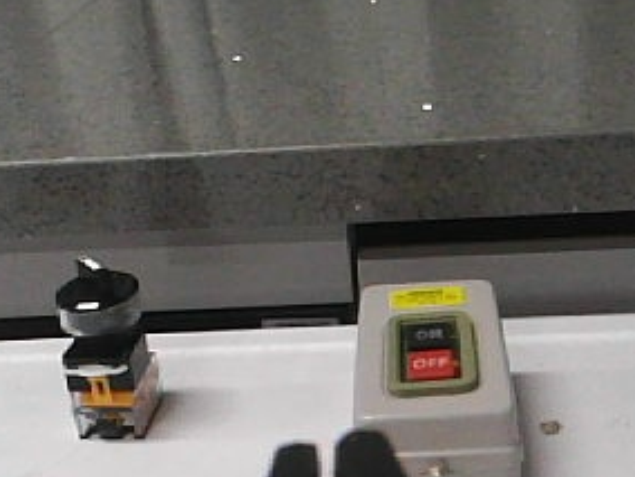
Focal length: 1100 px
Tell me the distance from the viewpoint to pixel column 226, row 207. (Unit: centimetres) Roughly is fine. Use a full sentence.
From the lens, pixel column 226, row 207 is about 52 centimetres away.
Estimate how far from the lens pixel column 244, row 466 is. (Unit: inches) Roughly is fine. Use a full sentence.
Seen from the camera, pixel column 244, row 466 lies at a depth of 18 inches.
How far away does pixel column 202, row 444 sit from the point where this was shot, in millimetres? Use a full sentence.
From the viewpoint of this photo, pixel column 202, row 444 is 464 millimetres away.
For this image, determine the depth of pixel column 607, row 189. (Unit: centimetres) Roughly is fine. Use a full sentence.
The z-distance from the camera to pixel column 607, row 189 is 49 centimetres.
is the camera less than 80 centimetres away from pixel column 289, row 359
yep
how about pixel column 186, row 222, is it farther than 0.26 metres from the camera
yep
